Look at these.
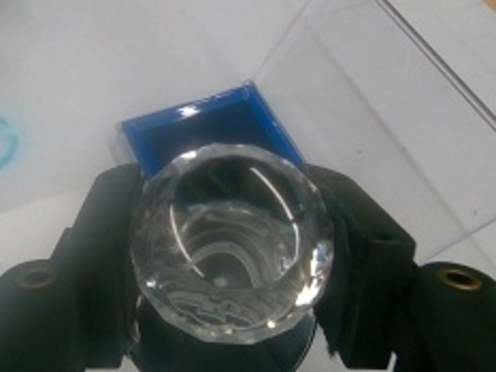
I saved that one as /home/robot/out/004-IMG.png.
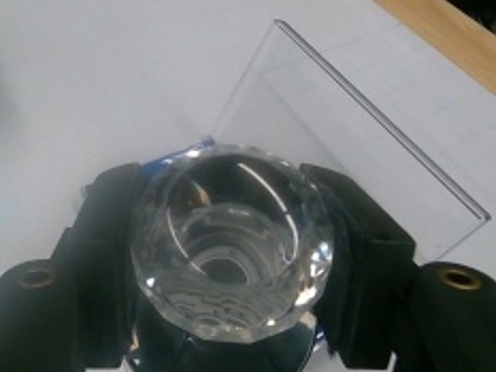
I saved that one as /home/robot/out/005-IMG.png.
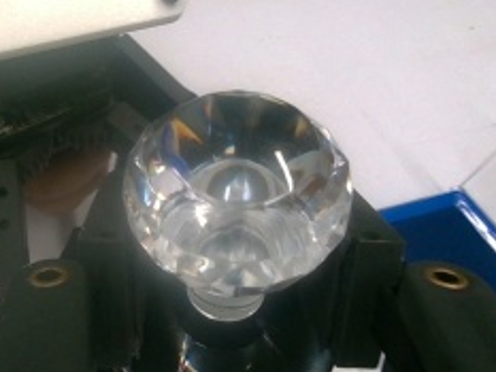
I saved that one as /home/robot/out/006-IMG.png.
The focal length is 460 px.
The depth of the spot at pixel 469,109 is 36 centimeters.
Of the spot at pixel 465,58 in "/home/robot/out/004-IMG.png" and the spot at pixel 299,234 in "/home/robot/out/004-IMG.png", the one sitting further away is the spot at pixel 465,58 in "/home/robot/out/004-IMG.png".
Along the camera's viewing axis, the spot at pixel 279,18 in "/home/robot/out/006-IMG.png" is 42 centimeters out.
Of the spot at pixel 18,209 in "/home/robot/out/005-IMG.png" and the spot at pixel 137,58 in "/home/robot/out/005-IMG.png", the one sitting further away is the spot at pixel 137,58 in "/home/robot/out/005-IMG.png".
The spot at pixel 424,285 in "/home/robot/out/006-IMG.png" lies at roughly 7 centimeters from the camera.
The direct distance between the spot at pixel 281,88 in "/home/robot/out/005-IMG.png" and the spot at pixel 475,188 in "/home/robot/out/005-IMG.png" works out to 16 centimeters.
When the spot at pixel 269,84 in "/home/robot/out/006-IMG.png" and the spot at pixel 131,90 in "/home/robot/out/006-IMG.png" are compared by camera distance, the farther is the spot at pixel 269,84 in "/home/robot/out/006-IMG.png".
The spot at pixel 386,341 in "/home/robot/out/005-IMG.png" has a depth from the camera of 8 centimeters.
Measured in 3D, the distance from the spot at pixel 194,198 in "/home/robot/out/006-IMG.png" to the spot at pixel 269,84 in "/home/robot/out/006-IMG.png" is 29 centimeters.
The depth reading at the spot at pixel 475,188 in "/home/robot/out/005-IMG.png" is 32 centimeters.
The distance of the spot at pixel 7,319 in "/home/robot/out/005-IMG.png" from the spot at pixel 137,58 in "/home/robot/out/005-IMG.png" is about 31 centimeters.
